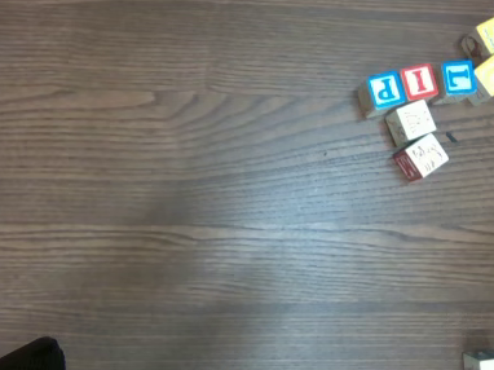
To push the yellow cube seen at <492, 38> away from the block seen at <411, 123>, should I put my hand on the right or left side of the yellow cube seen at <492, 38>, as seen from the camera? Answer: Left.
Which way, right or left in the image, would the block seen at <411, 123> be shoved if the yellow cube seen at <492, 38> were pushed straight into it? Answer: Left.
